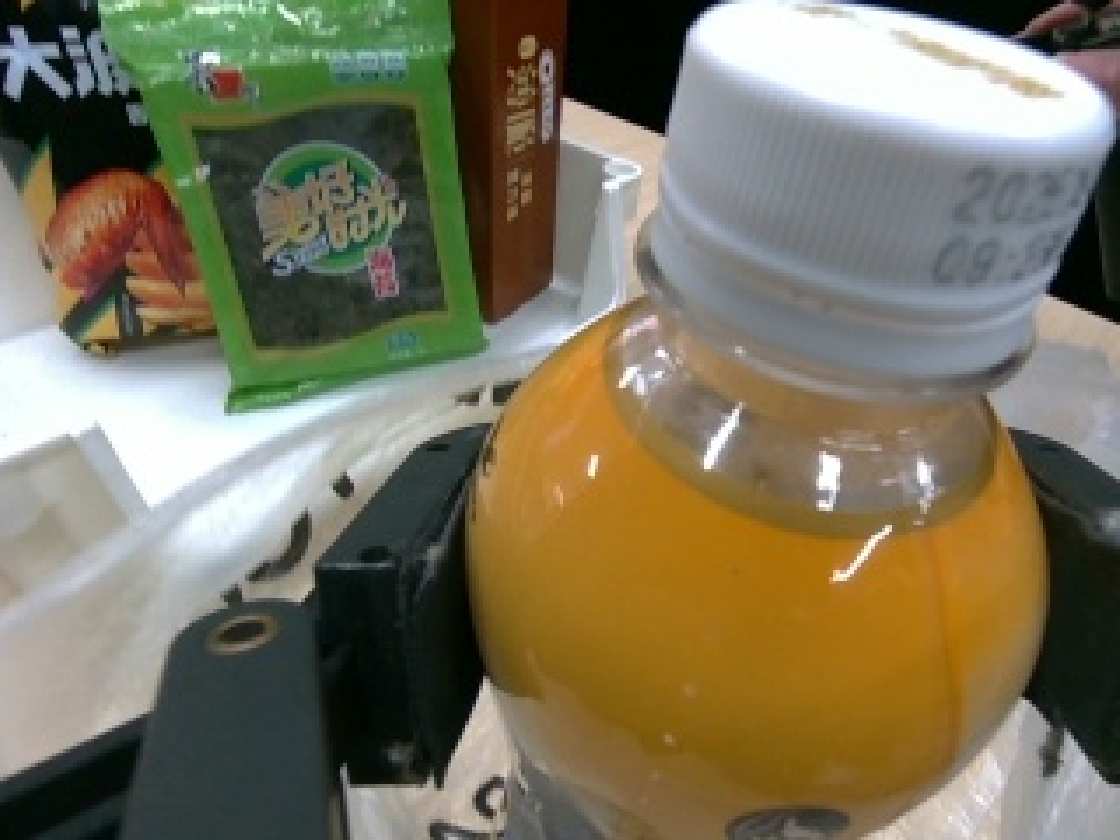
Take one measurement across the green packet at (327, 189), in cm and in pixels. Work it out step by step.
Actual size ≈ 10.4 cm
Edges: (179, 205), (461, 175)
Size in the image = √((461 − 179)² + (205 − 175)²) = 284 px
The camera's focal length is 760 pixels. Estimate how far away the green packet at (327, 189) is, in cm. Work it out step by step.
Depth = focal length × actual size ÷ size in the image = 760 × 10.4 ÷ 284 = 27.8 cm
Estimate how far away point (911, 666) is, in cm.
6.5
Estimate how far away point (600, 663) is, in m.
0.07
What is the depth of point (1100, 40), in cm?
27.8
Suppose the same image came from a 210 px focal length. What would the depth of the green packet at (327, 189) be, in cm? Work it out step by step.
Depth = focal length × actual size ÷ size in the image = 210 × 10.4 ÷ 284 = 7.7 cm
